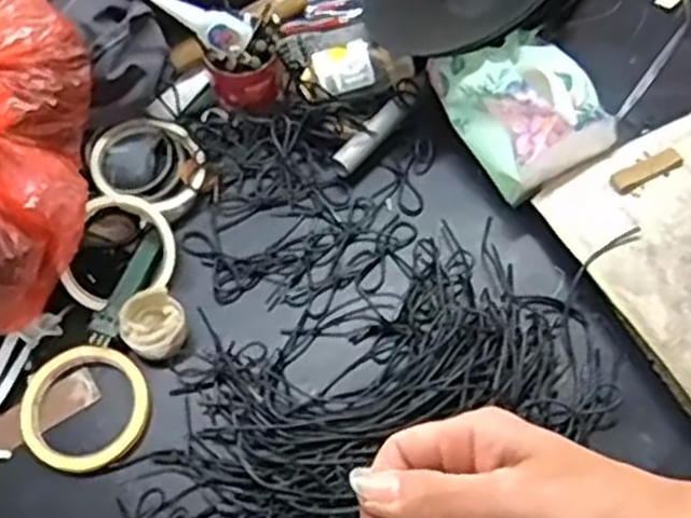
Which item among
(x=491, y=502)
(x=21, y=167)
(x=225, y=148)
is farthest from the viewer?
(x=225, y=148)

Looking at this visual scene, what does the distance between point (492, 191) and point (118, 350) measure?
0.328m

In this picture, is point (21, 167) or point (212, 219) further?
point (212, 219)

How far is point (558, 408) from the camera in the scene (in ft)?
2.044

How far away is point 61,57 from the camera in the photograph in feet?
1.995

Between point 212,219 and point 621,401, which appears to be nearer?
point 621,401

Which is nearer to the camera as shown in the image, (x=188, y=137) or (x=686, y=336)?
(x=686, y=336)

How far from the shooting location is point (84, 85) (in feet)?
2.036

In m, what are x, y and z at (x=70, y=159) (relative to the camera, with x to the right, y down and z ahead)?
(-0.203, -0.074, 0.634)

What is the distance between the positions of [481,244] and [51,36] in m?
0.358

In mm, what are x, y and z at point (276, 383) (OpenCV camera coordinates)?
(-51, 93, 643)

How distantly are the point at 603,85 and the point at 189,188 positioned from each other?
1.267 feet

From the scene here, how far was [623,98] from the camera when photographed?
791mm

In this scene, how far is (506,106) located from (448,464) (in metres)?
0.412

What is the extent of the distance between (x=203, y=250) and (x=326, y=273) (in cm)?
10.4

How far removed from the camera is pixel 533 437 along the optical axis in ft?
1.014

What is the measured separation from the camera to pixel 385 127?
717mm

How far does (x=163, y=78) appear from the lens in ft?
2.330

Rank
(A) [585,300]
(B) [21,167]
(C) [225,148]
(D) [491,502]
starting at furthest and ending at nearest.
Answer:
(C) [225,148] → (A) [585,300] → (B) [21,167] → (D) [491,502]

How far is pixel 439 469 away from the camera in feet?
1.053

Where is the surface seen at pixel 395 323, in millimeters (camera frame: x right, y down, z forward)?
(38, 49, 661)

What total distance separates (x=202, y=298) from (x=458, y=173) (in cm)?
23.8

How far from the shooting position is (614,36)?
0.774 meters
